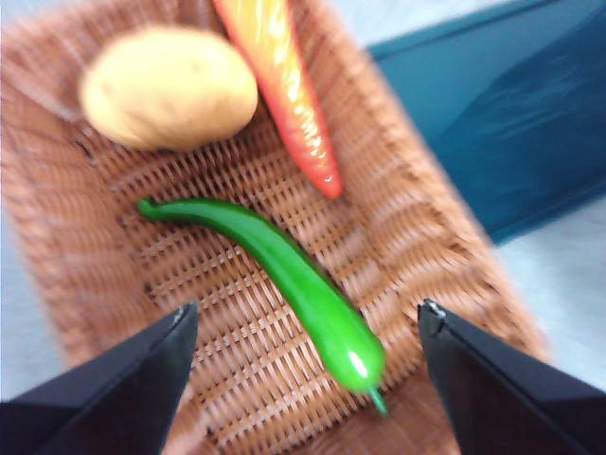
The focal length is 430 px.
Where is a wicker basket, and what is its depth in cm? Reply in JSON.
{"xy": [417, 246], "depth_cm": 24.6}
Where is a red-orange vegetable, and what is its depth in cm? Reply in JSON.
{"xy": [285, 85], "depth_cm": 25.1}
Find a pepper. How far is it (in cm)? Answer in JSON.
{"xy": [285, 275], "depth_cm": 23.3}
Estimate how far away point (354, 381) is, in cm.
21.8
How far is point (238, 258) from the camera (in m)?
0.26
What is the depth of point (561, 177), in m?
0.31
